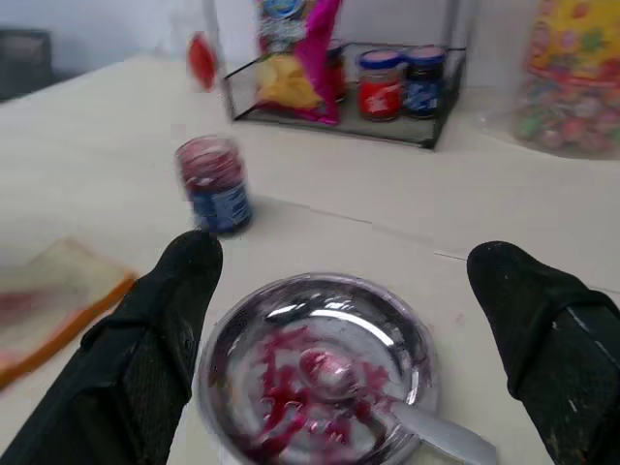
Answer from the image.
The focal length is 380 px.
Along its longest axis, the jar located at (380, 97) measures 8.9 cm.
To fit around the jar located at (380, 97), the fingers should spread 5.4 cm.
